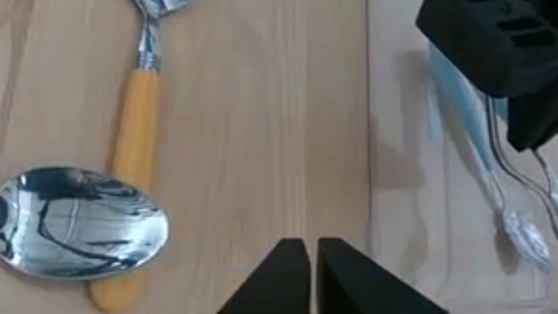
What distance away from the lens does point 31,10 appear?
0.241 m

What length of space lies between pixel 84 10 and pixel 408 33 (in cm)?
21.0

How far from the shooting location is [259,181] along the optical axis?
0.285 m

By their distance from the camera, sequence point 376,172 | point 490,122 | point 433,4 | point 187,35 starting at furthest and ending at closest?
point 490,122
point 376,172
point 187,35
point 433,4

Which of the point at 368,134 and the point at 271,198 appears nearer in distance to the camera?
the point at 271,198

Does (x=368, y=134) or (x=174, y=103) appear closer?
(x=174, y=103)

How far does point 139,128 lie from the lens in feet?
0.810

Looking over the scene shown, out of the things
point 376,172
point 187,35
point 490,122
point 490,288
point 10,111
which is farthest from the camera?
point 490,122

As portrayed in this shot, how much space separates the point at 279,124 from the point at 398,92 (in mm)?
97

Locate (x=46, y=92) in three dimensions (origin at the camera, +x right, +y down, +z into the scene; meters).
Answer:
(-0.091, -0.025, 0.235)

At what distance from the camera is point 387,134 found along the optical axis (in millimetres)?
348

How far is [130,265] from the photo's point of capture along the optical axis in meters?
0.217

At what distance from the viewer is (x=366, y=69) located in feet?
1.159

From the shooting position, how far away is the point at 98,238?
0.698 feet

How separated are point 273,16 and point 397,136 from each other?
0.321 feet

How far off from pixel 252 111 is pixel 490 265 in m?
0.178

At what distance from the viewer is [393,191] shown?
1.103ft

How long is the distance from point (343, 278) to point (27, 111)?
0.180 metres

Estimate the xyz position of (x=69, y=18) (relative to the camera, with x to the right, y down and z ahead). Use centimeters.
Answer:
(-8.7, -5.8, 25.1)

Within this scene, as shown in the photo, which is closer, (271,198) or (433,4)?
(433,4)

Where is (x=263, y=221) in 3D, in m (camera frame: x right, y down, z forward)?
(-0.007, 0.029, 0.280)

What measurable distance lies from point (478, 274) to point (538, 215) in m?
0.083

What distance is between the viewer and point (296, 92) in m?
0.315
